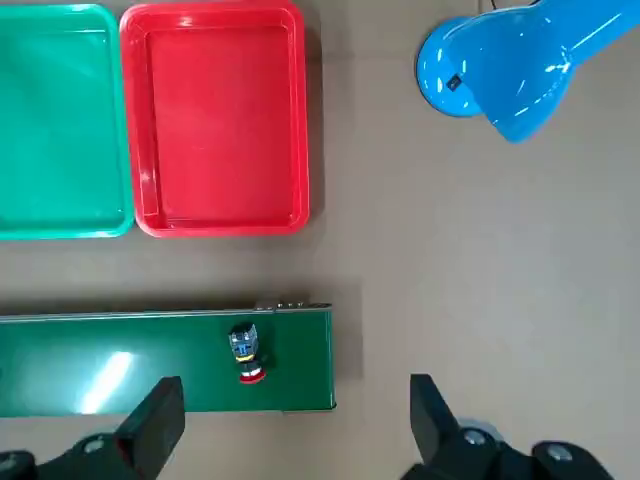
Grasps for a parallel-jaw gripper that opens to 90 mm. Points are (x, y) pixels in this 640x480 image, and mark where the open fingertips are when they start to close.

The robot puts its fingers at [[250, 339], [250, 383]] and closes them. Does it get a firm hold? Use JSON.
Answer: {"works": false, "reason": "finger_hits_object"}

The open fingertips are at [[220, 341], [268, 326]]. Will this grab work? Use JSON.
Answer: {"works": true}

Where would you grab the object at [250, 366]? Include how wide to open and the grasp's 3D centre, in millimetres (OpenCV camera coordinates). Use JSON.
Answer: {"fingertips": [[232, 356], [265, 352]], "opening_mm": 48, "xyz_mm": [-104, 163, 557]}

